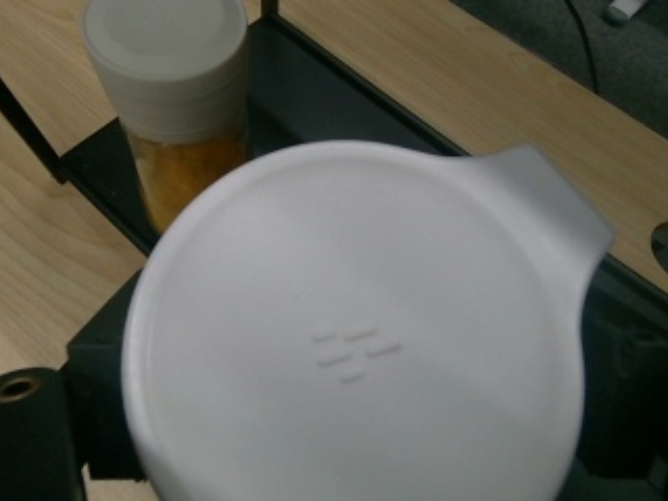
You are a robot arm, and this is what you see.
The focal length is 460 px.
how much farther the surface at [5, 355] is than the white tabbed lid near [362, 337] ... 16.9 cm.
the surface at [654, 42] camera range ... 140.8 cm.
the surface at [468, 140] observed depth ... 34.6 cm.
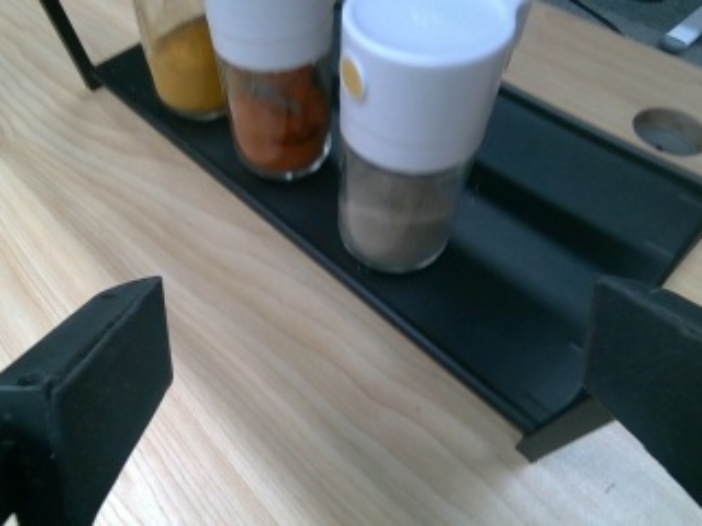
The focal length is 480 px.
how much farther the surface at [9, 299] is than the grey-spice jar near [413, 141] ... 8.5 cm.
the surface at [413, 42] camera range ... 15.2 cm.
the surface at [479, 58] observed depth ... 15.2 cm.
